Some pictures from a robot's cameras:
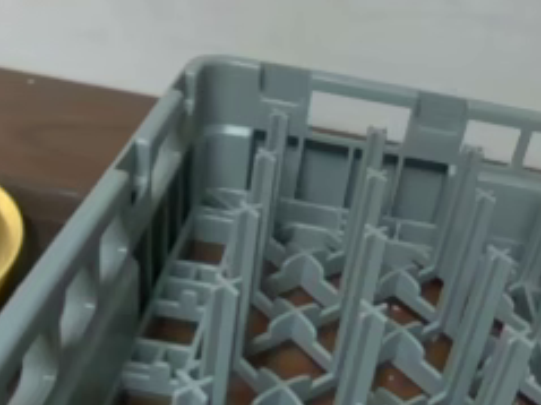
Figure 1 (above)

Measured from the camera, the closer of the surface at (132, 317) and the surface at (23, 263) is the surface at (132, 317).
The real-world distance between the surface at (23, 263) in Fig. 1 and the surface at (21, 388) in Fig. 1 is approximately 18 cm.
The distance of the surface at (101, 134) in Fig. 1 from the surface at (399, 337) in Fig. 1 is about 30 cm.
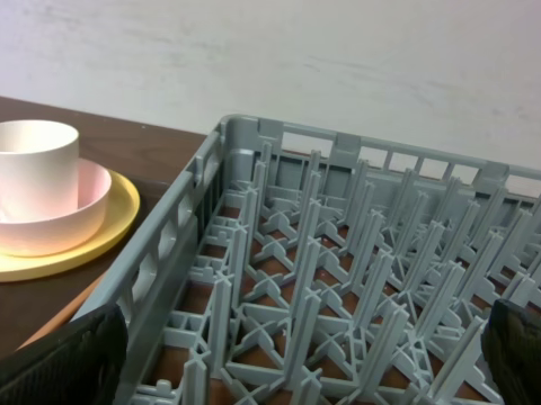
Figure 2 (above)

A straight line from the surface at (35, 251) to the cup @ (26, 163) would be 7 cm long.
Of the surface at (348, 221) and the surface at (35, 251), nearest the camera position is the surface at (35, 251).
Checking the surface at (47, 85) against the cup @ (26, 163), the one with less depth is the cup @ (26, 163).
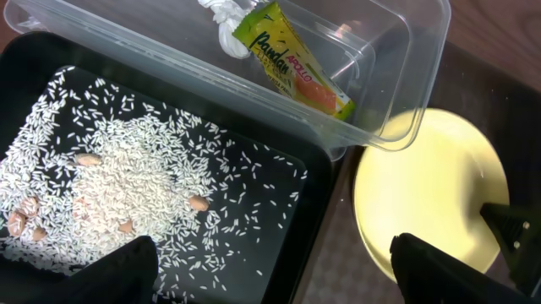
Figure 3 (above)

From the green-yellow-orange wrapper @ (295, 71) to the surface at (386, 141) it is 12 cm.
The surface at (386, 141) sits 18 cm from the camera.
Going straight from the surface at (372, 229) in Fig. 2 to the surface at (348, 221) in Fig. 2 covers 12 cm.
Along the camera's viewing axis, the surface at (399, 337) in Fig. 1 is 35 cm out.
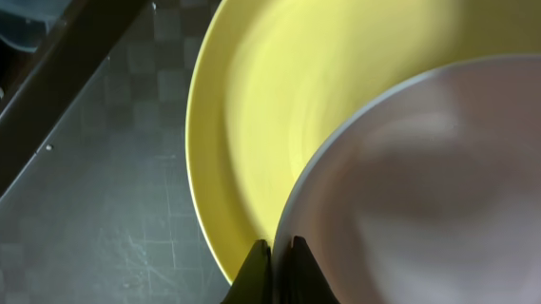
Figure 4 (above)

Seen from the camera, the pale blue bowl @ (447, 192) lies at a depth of 11 cm.
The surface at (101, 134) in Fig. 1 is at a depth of 55 cm.
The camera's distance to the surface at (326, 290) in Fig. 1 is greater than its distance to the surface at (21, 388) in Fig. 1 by 15 cm.
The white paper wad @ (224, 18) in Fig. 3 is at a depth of 25 cm.
